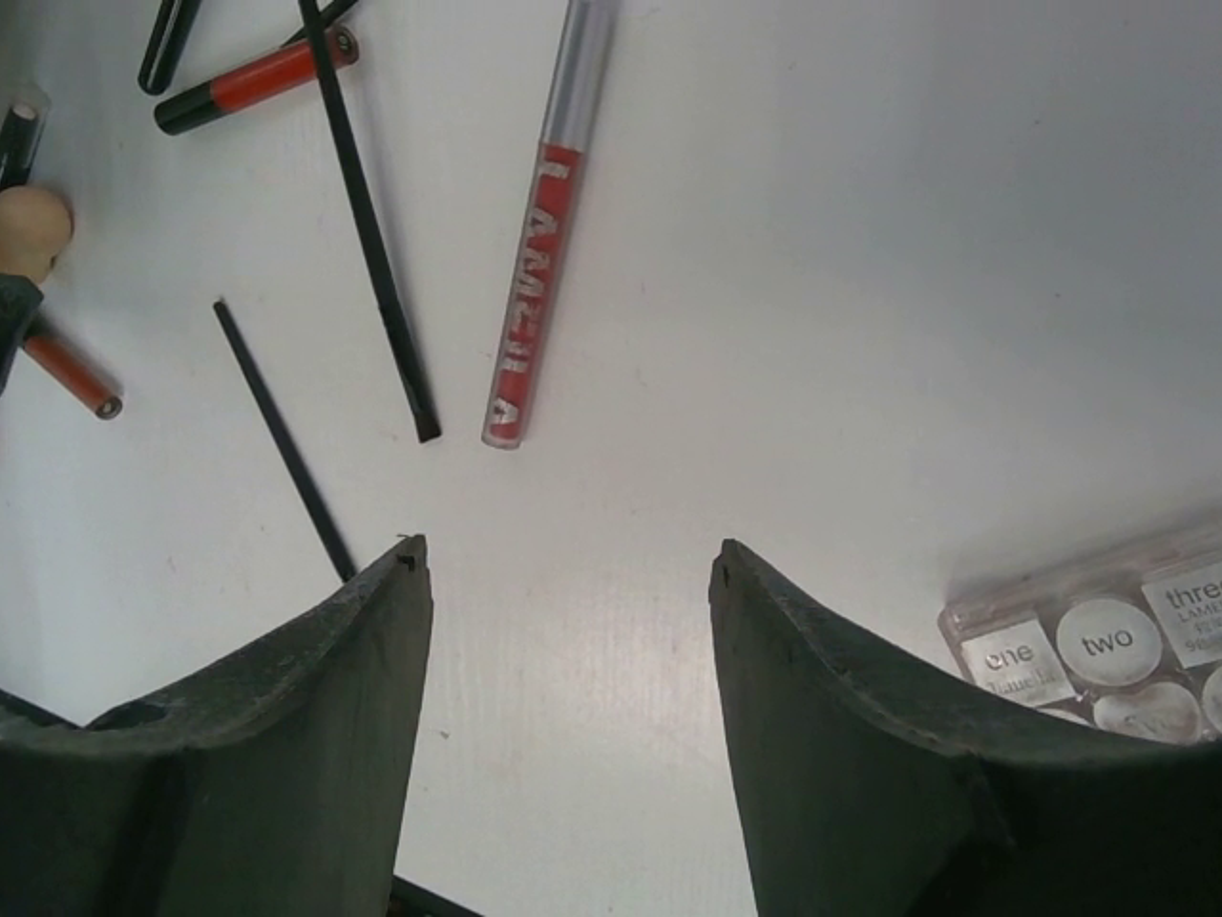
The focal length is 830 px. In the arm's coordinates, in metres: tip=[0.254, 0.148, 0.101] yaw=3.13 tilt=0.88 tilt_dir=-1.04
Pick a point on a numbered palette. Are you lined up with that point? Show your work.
Numbered palette: pixel (1137, 640)
Going straight down, the gripper lands at: (756, 470)
Gap right in the picture ≈ 0.092 m
Gap up in the picture ≈ -0.027 m
Picture right, in the arm's axes = (cos(yaw), sin(yaw)) = (cos(3.13), sin(3.13)) = (-1.000, 0.012)
Picture up, in the arm's axes = (-sin(yaw), cos(yaw)) = (-0.012, -1.000)
Move = gap right * picture right + gap up * picture up = 0.092 * (-1.000, 0.012) + (-0.027) * (-0.012, -1.000) = (-0.092, 0.028) m
Target = tip + move = (0.254, 0.148) + (-0.092, 0.028) = (0.162, 0.176) m
Length of the move = sqrt((-0.092)^2 + 0.028^2) = 0.096 m
Lined up (within 0.02 m)? 0.096 >= 0.02, so no
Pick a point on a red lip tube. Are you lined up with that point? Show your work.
Red lip tube: pixel (283, 67)
Going straight down, the gripper lands at: (756, 470)
Gap right in the picture ≈ -0.178 m
Gap up in the picture ≈ 0.129 m
Picture right, in the arm's axes = (cos(yaw), sin(yaw)) = (cos(3.13), sin(3.13)) = (-1.000, 0.012)
Picture up, in the arm's axes = (-sin(yaw), cos(yaw)) = (-0.012, -1.000)
Move = gap right * picture right + gap up * picture up = -0.178 * (-1.000, 0.012) + 0.129 * (-0.012, -1.000) = (0.176, -0.131) m
Target = tip + move = (0.254, 0.148) + (0.176, -0.131) = (0.430, 0.017) m
Length of the move = sqrt(0.176^2 + (-0.131)^2) = 0.219 m
Lined up (within 0.02 m)? 0.219 >= 0.02, so no
